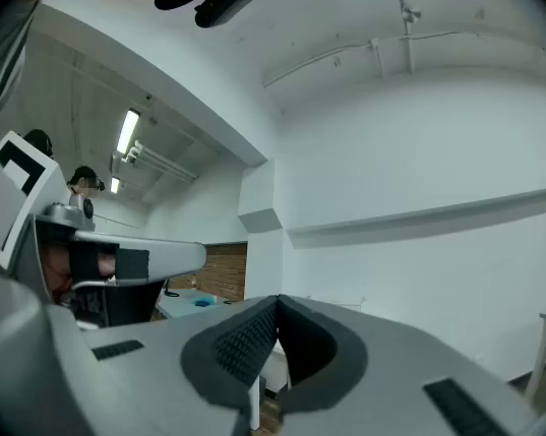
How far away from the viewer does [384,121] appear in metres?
0.989

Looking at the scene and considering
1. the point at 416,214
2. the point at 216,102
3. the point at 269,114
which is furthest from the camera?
the point at 269,114

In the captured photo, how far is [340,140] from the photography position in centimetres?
119.6

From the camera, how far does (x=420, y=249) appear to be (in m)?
0.760

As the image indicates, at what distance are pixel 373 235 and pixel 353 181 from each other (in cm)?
41.9

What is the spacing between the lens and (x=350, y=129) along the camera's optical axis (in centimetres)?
116.8

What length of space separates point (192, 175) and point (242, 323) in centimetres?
328.6

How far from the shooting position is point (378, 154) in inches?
37.78

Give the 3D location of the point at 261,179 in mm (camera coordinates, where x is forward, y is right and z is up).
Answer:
(1338, -100, 341)

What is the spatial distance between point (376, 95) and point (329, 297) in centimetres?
189.6

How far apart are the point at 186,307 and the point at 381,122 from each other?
2226mm

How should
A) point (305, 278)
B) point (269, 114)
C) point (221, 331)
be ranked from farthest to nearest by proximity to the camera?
point (269, 114)
point (305, 278)
point (221, 331)

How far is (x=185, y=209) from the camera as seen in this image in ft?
8.798

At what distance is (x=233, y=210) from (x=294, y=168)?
2.852 feet

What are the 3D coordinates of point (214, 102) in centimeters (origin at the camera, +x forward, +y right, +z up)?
(89.9, -41.4, 80.4)

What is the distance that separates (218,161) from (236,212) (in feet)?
4.284

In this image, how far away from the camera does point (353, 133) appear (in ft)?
3.735

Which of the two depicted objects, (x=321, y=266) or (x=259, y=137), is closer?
(x=321, y=266)

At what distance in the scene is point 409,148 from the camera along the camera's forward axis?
0.827 meters

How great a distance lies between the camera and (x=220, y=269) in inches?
70.40

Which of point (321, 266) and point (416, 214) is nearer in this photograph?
point (416, 214)

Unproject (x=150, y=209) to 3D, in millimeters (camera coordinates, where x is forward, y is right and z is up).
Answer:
(4556, -4195, 305)
